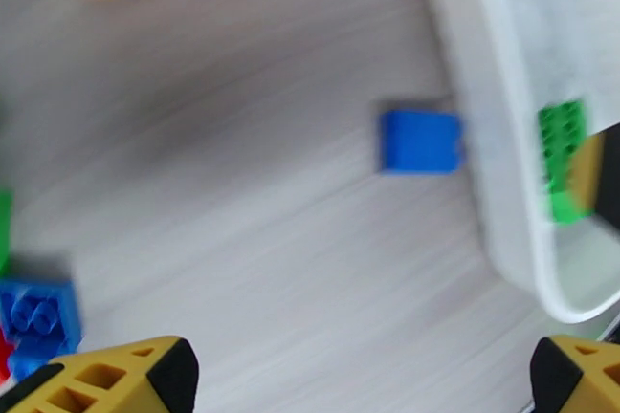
To lose sight of the blue square brick at x=422, y=140 as quickly as possible by panning, which way should the camera go, left or right?
=> left
After spinning the image half a turn, is the green lego at x=560, y=121 on the right-hand side?
=> no
Suppose the image is rotated so its left edge becomes the top edge. Would the green lego at x=560, y=121 be below or above the blue square brick at x=422, y=140?
=> below
